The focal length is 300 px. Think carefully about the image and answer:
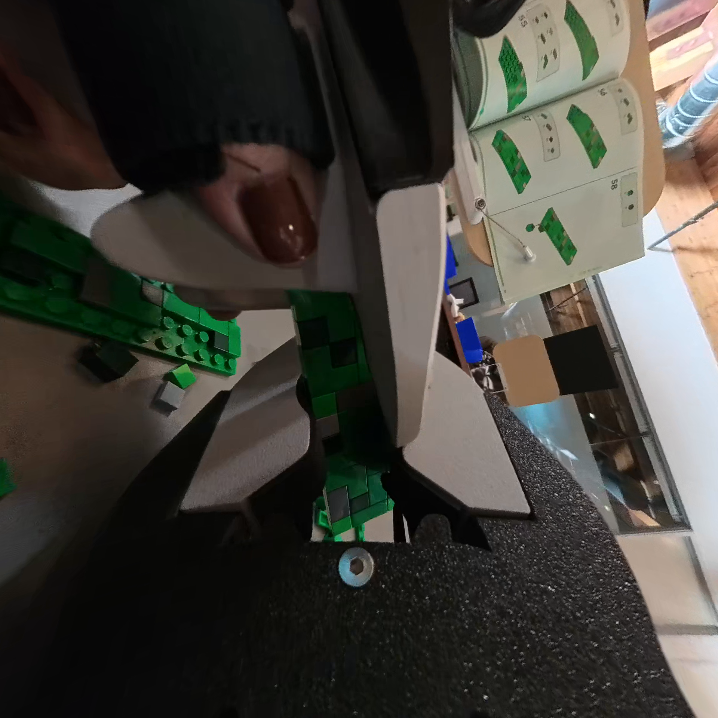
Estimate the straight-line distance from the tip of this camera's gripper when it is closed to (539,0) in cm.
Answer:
36.9

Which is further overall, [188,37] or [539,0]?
[539,0]

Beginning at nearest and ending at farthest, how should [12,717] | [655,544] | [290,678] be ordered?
[290,678] → [12,717] → [655,544]

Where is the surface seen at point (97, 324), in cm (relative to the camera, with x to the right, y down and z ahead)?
(-8.0, -1.0, 9.2)

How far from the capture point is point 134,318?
10.1 cm

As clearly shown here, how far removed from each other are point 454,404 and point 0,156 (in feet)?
0.420

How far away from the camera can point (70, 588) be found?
0.073 m

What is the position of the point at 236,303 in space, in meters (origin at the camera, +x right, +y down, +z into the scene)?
(-0.035, -0.016, 0.086)

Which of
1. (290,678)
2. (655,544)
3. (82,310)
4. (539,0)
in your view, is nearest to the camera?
(290,678)

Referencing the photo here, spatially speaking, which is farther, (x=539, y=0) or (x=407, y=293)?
(x=539, y=0)

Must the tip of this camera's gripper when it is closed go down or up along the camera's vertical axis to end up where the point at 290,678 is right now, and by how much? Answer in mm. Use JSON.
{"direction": "down", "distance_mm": 51}

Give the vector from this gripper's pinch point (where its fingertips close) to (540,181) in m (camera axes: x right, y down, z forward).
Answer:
(0.200, -0.185, 0.189)

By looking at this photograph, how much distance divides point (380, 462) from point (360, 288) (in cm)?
7.4

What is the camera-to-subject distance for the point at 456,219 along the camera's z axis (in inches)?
146.15

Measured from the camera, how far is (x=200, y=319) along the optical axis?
0.127m

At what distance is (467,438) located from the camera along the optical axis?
0.078 m

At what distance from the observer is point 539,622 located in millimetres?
44

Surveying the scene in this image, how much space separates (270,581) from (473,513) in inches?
1.57

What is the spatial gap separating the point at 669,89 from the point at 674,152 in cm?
92.5

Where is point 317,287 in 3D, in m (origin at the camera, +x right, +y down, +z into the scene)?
(-0.009, -0.016, 0.066)

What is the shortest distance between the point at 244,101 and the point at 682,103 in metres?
3.393

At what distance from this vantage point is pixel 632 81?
1.062 ft

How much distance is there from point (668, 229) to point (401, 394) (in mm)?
4489

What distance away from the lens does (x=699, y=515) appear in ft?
9.667

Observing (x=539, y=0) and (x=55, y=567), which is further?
(x=539, y=0)

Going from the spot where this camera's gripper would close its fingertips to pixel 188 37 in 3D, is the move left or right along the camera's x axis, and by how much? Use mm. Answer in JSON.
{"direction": "left", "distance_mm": 24}

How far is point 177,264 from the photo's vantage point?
61 mm
